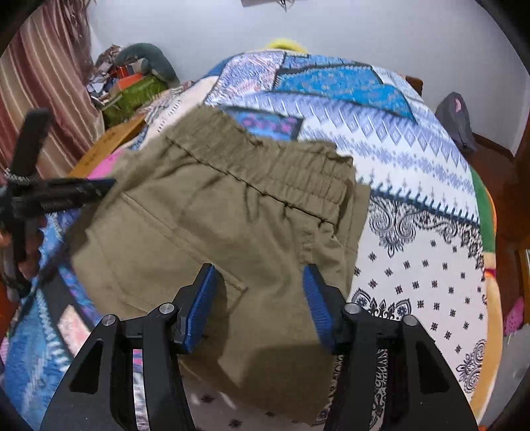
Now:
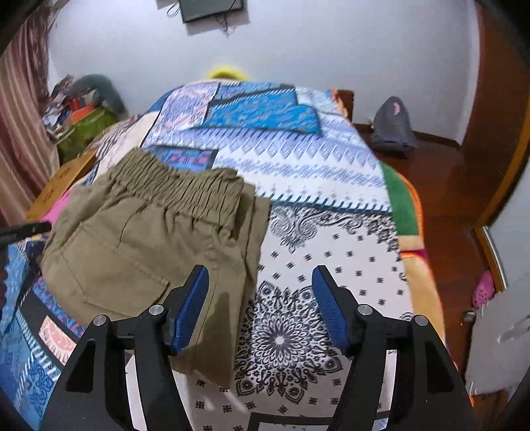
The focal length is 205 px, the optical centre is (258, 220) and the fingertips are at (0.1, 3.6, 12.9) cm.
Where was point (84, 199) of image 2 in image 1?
[132, 164]
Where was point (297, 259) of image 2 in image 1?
[395, 265]
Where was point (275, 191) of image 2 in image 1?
[374, 178]
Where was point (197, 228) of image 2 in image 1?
[291, 217]
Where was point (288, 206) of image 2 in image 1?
[387, 199]
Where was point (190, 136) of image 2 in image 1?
[267, 99]
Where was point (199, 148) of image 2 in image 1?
[280, 114]
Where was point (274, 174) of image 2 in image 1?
[372, 157]
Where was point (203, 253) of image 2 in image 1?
[294, 252]
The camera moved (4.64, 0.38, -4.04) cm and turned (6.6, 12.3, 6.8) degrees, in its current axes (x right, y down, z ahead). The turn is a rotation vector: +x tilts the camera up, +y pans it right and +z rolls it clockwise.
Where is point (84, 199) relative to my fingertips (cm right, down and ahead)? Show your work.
In image 1: (132, 164)
Lens distortion: too large to triangulate
Depth ≈ 16.1 cm
Right of the camera ≈ -18.9 cm
Down from the camera ≈ -2.3 cm
Offset = (right, down, depth) − fingertips = (-18.9, -2.3, 16.1) − (0.1, 3.6, 12.9) = (-19.0, -5.9, 3.2) cm
Between the fingers? no
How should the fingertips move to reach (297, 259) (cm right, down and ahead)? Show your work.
In image 1: (395, 265)
Lens distortion: too large to triangulate
Depth ≈ 18.9 cm
Right of the camera = (x − centre x) × depth / focal length = (297 − 258) × 18.9 / 205 = 3.6 cm
Down from the camera = (y − centre y) × depth / focal length = (259 − 220) × 18.9 / 205 = 3.6 cm
Offset = (right, down, depth) − fingertips = (3.6, 3.6, 18.9) − (0.1, 3.6, 12.9) = (3.5, 0.0, 6.0) cm
Between the fingers? no
